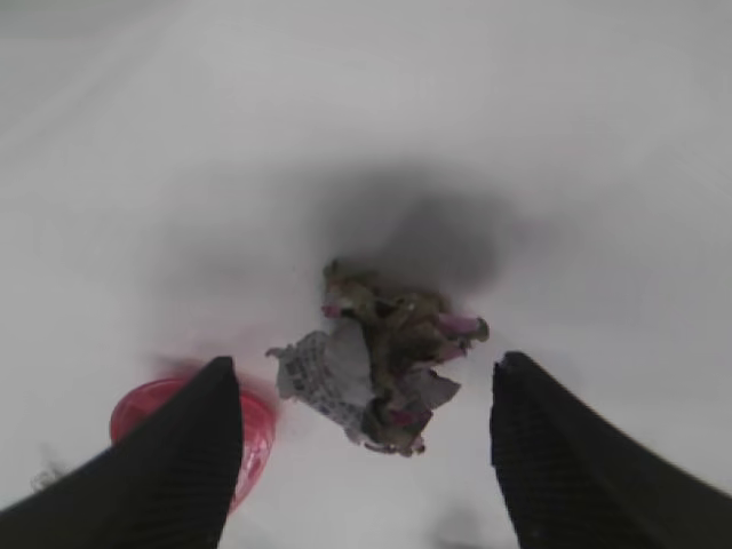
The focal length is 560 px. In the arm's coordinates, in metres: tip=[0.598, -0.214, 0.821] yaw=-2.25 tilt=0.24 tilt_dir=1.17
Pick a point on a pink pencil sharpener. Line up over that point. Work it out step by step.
Pink pencil sharpener: at (257, 435)
Going straight down, the gripper lands at: (363, 371)
Error right in the picture: about -0.032 m
Error up in the picture: about -0.038 m
Picture right, in the arm's axes = (cos(yaw), sin(yaw)) = (cos(-2.25), sin(-2.25)) = (-0.628, -0.778)
Picture up, in the arm's axes = (-sin(yaw), cos(yaw)) = (0.778, -0.628)
Move = error right * picture right + error up * picture up = -0.032 * (-0.628, -0.778) + (-0.038) * (0.778, -0.628) = (-0.009, 0.049) m
Goal = tip + move = (0.598, -0.214) + (-0.009, 0.049) = (0.589, -0.165) m
Distance to move = sqrt((-0.009)^2 + 0.049^2) = 0.050 m
Already lined up (within 0.02 m)? 0.050 >= 0.02, so no
